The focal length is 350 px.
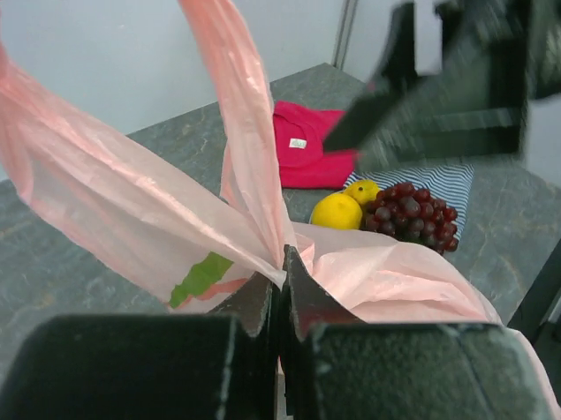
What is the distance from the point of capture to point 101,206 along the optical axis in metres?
0.14

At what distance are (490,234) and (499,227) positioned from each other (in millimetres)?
29

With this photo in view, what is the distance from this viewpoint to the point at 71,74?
0.56 meters

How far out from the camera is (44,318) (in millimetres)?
432

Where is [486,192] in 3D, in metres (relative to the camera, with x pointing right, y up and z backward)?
(0.401, 0.033, -0.663)

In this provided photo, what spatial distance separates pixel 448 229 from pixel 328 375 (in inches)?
19.32

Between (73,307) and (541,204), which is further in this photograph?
(541,204)

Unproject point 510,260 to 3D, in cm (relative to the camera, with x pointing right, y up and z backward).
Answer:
(37.7, -8.4, -55.6)

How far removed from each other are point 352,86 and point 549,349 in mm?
698

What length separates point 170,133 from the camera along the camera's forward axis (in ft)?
2.30

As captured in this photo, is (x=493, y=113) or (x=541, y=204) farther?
(x=541, y=204)

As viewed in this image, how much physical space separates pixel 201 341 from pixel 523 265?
0.66 m

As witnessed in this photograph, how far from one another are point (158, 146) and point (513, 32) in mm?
620

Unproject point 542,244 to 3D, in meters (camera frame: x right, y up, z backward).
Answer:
(0.453, -0.061, -0.585)

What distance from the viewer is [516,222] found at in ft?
2.02

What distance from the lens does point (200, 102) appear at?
2.529ft

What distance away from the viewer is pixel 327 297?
0.09 metres

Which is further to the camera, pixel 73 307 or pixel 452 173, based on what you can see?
pixel 452 173

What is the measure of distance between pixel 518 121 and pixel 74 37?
0.62 m

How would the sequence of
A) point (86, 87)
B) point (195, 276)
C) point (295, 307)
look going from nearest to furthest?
point (295, 307) < point (195, 276) < point (86, 87)

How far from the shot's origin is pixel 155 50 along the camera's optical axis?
63.6 centimetres

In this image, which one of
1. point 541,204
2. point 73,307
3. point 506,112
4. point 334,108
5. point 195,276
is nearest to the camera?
point 195,276

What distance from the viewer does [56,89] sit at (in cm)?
56.2
